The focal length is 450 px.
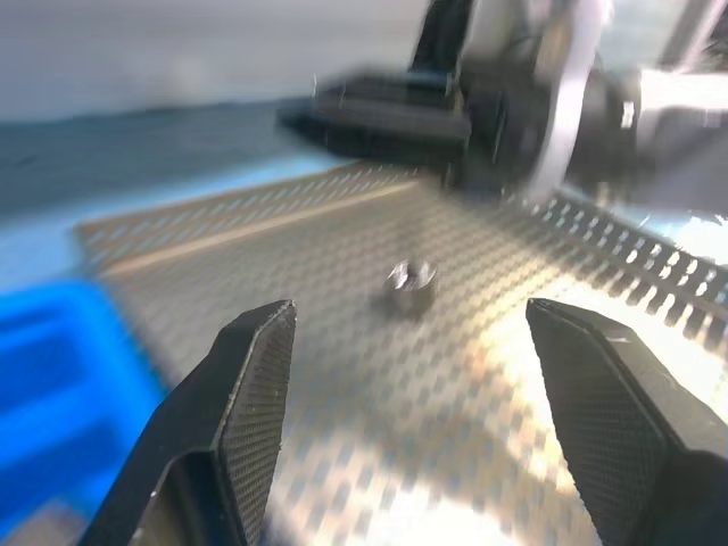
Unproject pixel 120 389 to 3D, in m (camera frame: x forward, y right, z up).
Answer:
(0.164, -0.090, -0.042)

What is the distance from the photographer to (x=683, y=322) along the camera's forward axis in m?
0.337

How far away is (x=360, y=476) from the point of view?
0.681ft

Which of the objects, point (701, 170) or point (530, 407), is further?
point (530, 407)

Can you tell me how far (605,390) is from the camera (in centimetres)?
7.3

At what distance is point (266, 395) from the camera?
0.269ft

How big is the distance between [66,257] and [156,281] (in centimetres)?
6.9

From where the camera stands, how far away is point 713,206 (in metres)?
0.203

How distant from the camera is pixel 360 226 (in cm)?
41.5

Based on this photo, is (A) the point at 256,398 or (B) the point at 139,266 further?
(B) the point at 139,266

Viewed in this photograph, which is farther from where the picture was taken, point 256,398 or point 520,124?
point 520,124

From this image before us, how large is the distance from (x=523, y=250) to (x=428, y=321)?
0.156 metres

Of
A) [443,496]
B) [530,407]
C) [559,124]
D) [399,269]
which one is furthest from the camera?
[399,269]

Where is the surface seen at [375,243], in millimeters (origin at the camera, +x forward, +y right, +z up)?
(393, 13, 29)

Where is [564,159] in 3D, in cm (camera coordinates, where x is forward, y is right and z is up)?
(17.4, 8.1, 4.7)

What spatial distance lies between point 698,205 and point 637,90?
0.068 meters

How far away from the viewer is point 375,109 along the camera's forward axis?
6.70 inches

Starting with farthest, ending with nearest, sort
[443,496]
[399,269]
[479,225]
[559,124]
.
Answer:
[479,225] > [399,269] > [443,496] > [559,124]

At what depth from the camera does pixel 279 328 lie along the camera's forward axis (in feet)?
0.303

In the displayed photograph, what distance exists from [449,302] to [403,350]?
7.0 cm

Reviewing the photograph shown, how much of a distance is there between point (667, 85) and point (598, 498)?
0.179 m

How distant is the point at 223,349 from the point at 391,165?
12.2 cm

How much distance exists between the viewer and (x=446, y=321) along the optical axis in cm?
31.1
